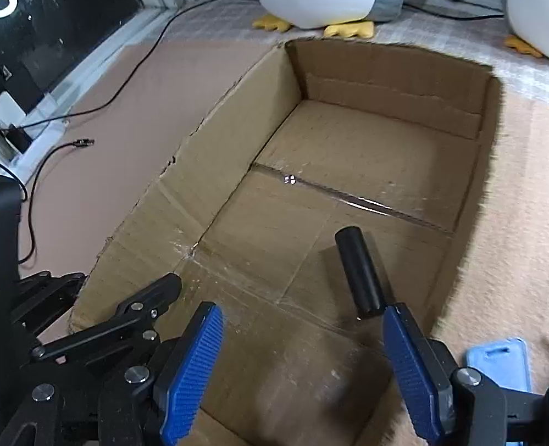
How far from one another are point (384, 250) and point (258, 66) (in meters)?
0.156

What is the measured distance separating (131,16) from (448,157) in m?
0.614

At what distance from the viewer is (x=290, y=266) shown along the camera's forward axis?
0.678 ft

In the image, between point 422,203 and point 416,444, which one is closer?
point 416,444

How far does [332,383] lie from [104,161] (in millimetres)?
316

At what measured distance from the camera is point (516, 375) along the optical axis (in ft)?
0.439

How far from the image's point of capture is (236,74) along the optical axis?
0.338 meters

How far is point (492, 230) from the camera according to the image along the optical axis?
0.592 ft

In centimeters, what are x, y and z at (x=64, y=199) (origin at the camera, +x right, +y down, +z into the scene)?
(-23.8, -2.6, 33.1)

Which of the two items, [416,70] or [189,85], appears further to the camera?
[189,85]

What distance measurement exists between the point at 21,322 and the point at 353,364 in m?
0.184

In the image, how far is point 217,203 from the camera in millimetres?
243

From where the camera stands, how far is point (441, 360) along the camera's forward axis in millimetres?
79

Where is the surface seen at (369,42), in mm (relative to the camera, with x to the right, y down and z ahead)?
(63, -125, 204)

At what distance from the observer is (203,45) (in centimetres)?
40.3

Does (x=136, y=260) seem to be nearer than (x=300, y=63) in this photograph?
Yes

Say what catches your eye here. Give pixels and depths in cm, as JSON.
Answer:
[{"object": "cardboard box", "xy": [355, 148], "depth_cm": 23.4}, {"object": "black cylinder", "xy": [359, 274], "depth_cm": 17.9}, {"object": "light blue tag", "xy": [501, 362], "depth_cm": 14.0}]

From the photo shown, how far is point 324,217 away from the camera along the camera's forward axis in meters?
0.217
